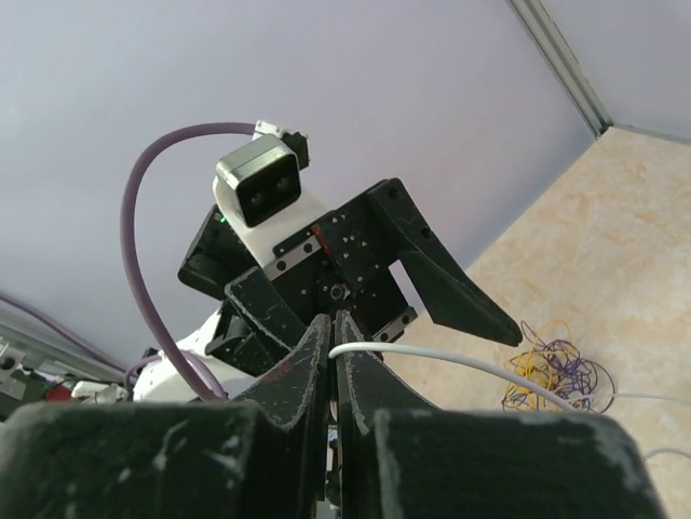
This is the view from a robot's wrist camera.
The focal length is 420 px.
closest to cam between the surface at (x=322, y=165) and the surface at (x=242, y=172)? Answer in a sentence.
Depth-wise, of the surface at (x=322, y=165) and the surface at (x=242, y=172), the nearer is the surface at (x=242, y=172).
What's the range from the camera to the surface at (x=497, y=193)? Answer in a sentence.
From where the picture was taken, the surface at (x=497, y=193) is about 0.877 metres away.
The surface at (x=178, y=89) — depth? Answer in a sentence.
From where the picture was taken, the surface at (x=178, y=89) is about 0.656 metres away.
